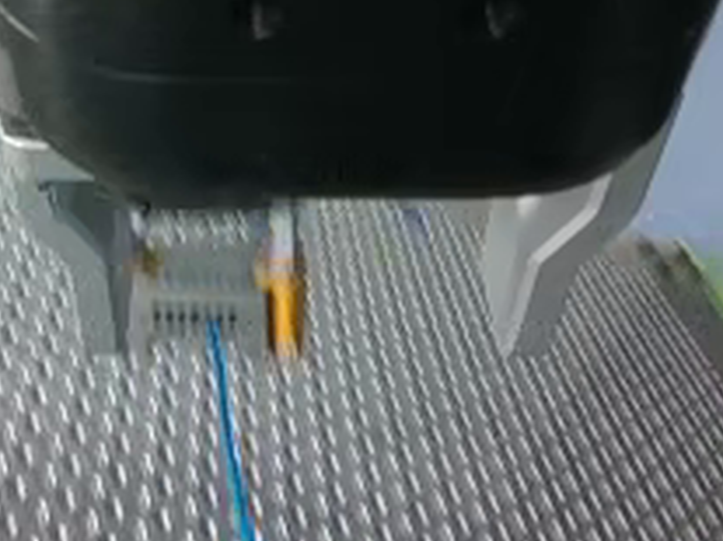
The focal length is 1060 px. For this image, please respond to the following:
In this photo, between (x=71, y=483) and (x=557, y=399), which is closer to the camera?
(x=71, y=483)

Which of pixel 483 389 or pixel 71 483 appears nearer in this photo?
pixel 71 483

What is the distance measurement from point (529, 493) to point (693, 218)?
0.473 m

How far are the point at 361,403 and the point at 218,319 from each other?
24.1 cm

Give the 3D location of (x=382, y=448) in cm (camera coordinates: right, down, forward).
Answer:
(1.0, 8.8, 52.9)

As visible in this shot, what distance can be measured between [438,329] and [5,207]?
0.878 feet

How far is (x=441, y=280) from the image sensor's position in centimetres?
71.2

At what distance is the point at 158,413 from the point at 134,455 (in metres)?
0.034

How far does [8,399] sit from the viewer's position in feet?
1.502

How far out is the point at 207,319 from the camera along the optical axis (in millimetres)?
325

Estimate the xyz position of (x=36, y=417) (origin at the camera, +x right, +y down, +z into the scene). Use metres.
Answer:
(-0.142, 0.065, 0.454)

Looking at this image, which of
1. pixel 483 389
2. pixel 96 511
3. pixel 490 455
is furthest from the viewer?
pixel 483 389

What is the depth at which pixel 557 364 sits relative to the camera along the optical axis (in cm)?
67.0

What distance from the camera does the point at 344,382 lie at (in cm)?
56.7

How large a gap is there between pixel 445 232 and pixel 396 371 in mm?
209

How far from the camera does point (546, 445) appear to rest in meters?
0.586

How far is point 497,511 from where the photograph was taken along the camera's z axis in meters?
0.522

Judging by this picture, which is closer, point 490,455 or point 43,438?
point 43,438

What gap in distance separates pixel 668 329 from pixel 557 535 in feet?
0.955

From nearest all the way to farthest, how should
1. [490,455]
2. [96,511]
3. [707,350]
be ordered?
[96,511]
[490,455]
[707,350]

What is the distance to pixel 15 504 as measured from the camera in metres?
0.407

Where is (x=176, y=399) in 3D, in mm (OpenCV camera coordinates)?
(-88, 62, 501)

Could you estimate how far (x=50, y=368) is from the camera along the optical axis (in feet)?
1.591
